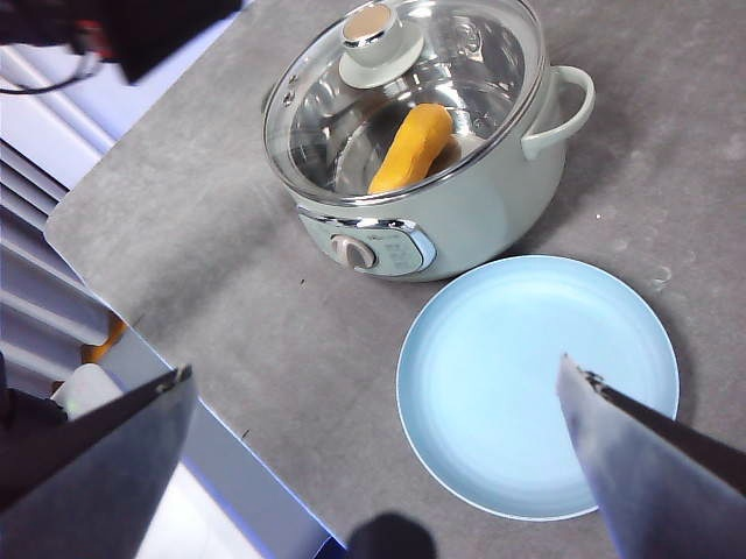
the lid near (467, 57) left/right of gripper - right
approach-axis distance from fingertips to the light-blue plate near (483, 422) - 22 cm
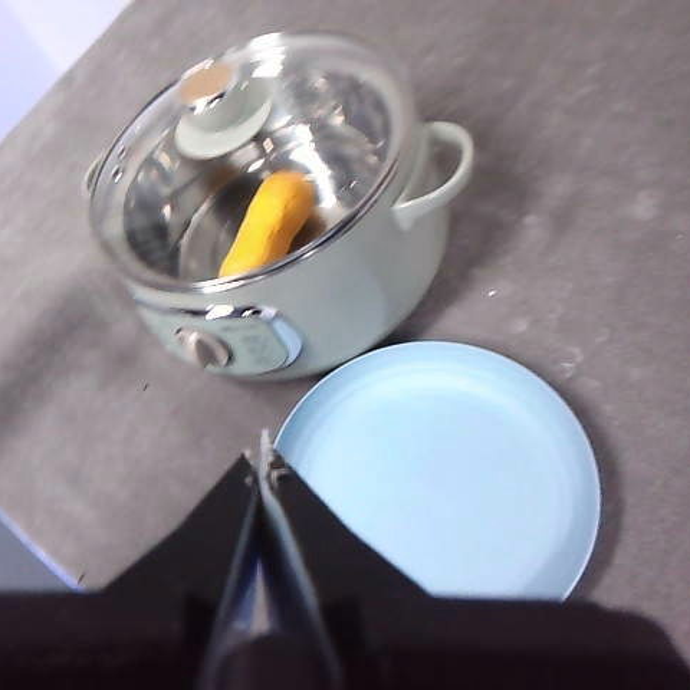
the light-blue plate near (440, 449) left/right of gripper - right
approach-axis distance from fingertips to the light-blue plate - 25 cm
